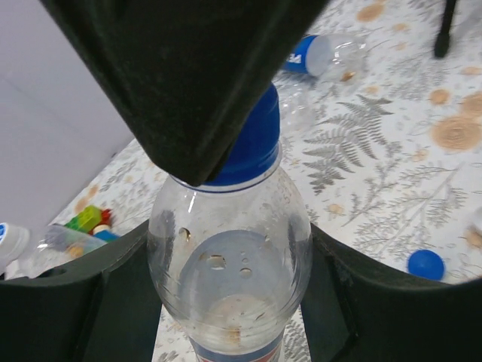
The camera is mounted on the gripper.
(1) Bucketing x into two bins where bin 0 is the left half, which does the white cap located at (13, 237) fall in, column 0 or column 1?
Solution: Column 0.
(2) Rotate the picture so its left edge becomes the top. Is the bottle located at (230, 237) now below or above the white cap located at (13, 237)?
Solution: Below.
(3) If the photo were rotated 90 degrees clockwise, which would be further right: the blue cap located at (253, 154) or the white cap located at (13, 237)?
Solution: The blue cap.
